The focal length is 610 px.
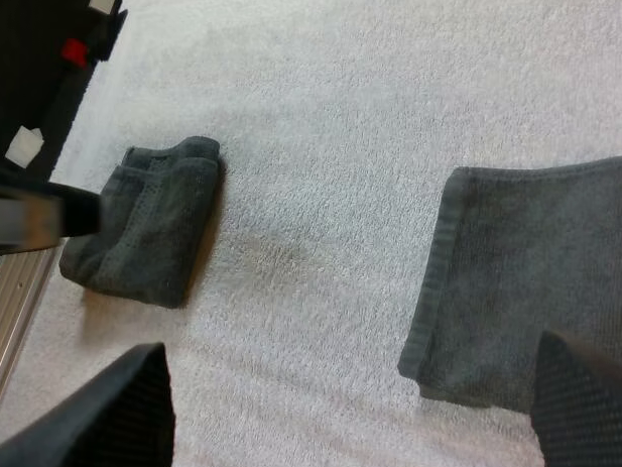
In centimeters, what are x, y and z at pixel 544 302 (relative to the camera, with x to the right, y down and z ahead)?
(14.8, 4.3, 38.8)

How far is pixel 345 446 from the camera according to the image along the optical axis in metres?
0.421

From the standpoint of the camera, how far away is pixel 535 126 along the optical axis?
0.436 meters

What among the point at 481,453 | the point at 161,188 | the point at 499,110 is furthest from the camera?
the point at 161,188

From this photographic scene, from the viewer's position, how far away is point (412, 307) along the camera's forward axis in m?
0.434

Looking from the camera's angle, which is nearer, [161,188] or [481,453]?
[481,453]

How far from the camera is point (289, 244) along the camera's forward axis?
51.1 cm

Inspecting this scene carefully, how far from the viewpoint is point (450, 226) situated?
0.434 meters

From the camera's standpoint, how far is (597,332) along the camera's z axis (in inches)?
14.43

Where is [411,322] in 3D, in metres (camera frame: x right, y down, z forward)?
(0.071, 0.062, 0.430)

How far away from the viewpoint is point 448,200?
17.40 inches

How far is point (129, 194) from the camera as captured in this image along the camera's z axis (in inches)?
23.29

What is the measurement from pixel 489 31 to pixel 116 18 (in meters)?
0.500

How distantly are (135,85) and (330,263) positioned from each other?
1.210 ft

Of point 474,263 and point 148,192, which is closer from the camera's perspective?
point 474,263

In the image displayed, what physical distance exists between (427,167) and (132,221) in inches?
10.91

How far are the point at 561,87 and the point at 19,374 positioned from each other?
0.565 metres

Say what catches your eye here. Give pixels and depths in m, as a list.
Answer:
- folded dark grey-green towel (535, 277): 0.397 m
- metal rail (11, 304): 0.651 m
